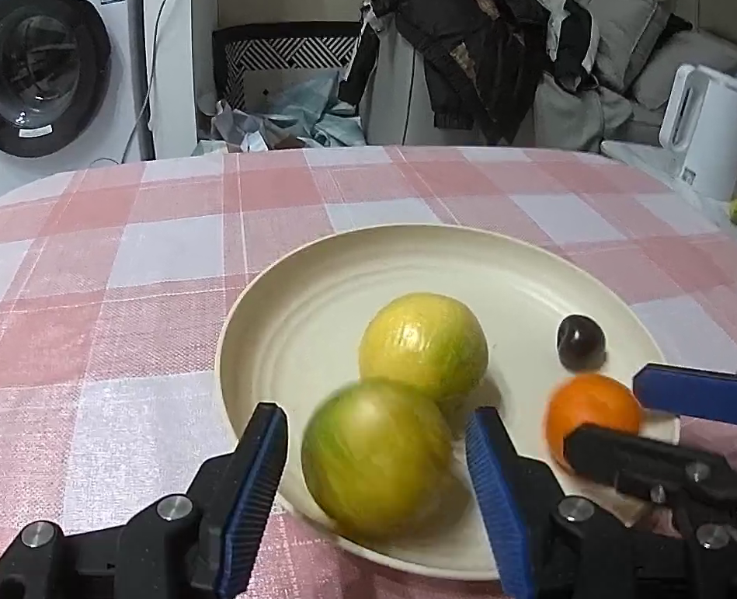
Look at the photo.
Operator: Camera distance of the point at column 330, row 102? I need it in inches.
Robot: 62.0
Operator: What's the camera depth reading for the point at column 129, row 253? I need it in inches.
Robot: 10.9
Operator: Could you figure out which of the point at column 535, row 153 and the point at column 318, row 5 is farther away?
Robot: point at column 318, row 5
Operator: Pick the farther one: the point at column 108, row 49 or the point at column 551, row 527.
Robot: point at column 108, row 49
Operator: What's the z-distance of the point at column 403, row 67 from the camera? I need it in inches.
Robot: 40.1
Operator: For the log: distance between the point at column 318, row 5 and the point at column 330, row 102? I need it in inches.
Robot: 14.5
Operator: Between the point at column 129, row 253 and the point at column 108, row 49, how far is it? I need it in inches.
Robot: 39.4
Operator: Measure the straight-line distance from the point at column 551, row 527 to the point at column 535, row 153. I need it in inches.
Robot: 18.2
